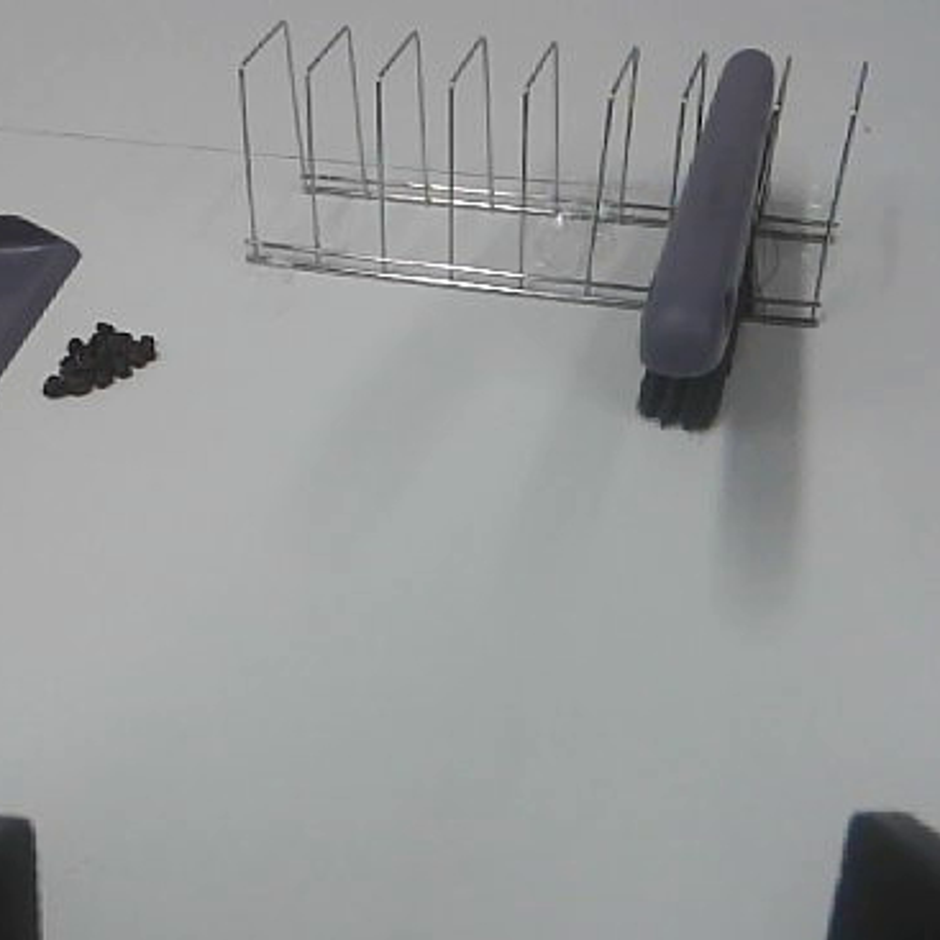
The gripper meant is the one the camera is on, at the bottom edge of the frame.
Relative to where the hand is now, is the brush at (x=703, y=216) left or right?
Pretty sure it's right.
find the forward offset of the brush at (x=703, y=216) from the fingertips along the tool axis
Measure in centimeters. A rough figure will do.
39 cm more.
